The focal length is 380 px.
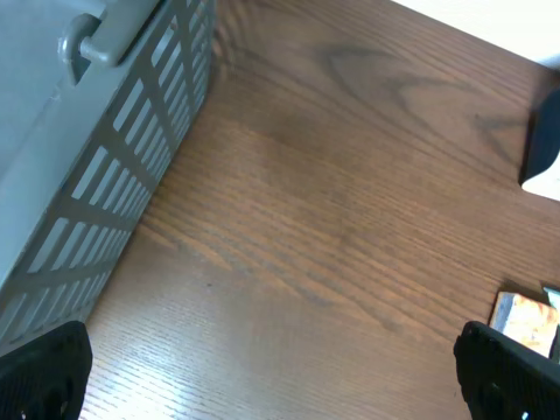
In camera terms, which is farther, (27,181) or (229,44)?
(229,44)

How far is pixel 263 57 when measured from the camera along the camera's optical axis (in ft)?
1.35

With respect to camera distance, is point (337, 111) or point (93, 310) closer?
point (93, 310)

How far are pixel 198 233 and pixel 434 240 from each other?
0.25m

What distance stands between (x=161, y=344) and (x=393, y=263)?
0.25m

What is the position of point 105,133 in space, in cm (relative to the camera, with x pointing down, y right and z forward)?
(-3.3, -7.5, 16.0)

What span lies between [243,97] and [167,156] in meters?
0.12

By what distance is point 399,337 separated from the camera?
38.6 centimetres

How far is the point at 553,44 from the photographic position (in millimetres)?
421

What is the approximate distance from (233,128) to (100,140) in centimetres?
24.5

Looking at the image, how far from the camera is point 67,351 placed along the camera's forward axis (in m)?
0.09

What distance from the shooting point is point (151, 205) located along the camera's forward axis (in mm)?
375

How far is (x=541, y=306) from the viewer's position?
37.4cm

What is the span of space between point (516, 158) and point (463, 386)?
418 millimetres

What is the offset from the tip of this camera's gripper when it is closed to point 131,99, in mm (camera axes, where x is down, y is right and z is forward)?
(-85, -65, 77)

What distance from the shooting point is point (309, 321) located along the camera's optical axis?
37.8 centimetres

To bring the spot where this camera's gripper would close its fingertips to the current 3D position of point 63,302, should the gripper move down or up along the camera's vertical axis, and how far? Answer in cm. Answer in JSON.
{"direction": "down", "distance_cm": 2.3}

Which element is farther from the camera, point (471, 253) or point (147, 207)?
point (471, 253)

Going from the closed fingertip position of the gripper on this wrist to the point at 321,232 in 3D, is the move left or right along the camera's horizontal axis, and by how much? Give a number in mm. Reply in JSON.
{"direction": "right", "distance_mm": 46}

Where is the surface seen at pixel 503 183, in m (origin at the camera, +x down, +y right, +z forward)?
(-0.029, 0.248, 0.424)

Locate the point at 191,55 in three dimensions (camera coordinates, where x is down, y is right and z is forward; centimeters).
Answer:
(-9.9, -5.7, 24.1)

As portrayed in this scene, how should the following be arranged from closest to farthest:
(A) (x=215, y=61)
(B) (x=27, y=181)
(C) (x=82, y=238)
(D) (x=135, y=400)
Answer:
(B) (x=27, y=181), (C) (x=82, y=238), (D) (x=135, y=400), (A) (x=215, y=61)

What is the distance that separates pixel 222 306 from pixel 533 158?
1.203ft

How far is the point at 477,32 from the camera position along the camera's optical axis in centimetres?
44.3

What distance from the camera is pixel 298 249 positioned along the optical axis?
15.22 inches

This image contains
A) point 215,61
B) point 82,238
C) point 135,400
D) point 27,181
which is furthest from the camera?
point 215,61

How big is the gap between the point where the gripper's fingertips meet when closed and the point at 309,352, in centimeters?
30.0
